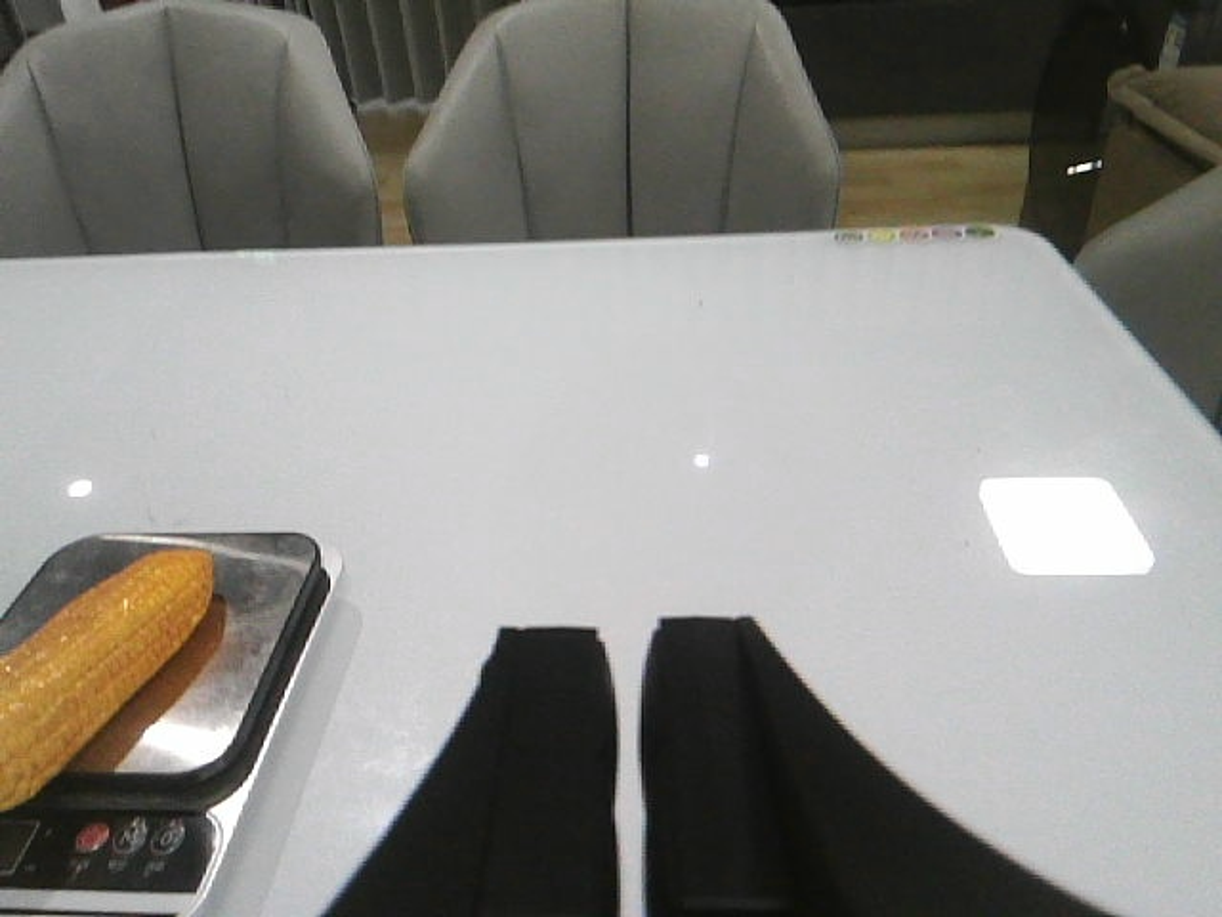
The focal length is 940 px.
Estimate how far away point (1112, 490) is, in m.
0.53
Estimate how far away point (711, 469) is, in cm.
56.0
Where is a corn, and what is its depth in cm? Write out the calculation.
Location: (107, 640)
Edges: (46, 625), (125, 702)
Apparent span = √((125 − 46)² + (702 − 625)²) = 110 px
True span ≈ 4.4 cm
Distance from the camera = focal length × true span ÷ apparent span = 940 × 4.4 ÷ 110 = 37.6 cm
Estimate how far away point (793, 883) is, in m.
0.07
